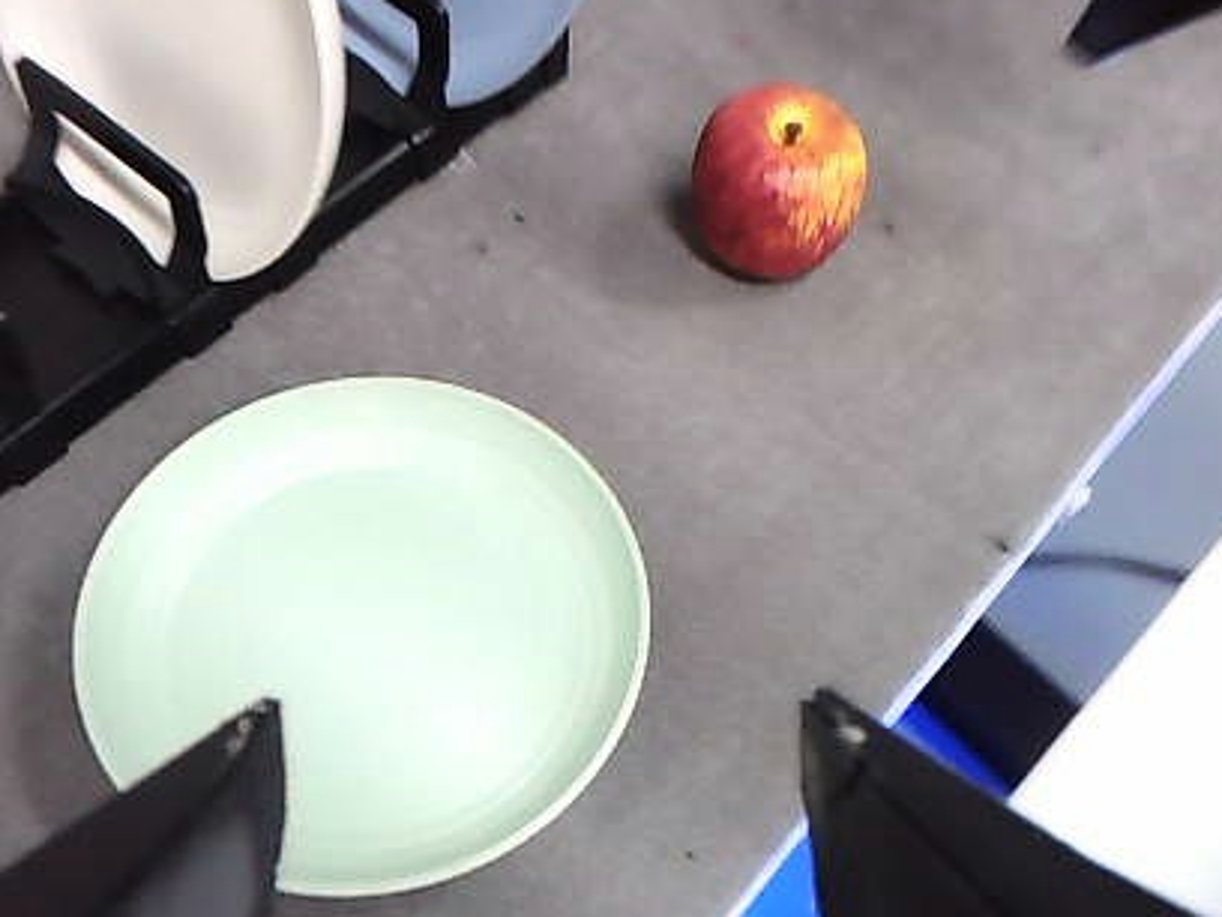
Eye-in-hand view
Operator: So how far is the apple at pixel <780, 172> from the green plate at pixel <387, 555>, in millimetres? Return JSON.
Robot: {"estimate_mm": 218}
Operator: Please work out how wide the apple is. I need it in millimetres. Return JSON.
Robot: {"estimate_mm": 71}
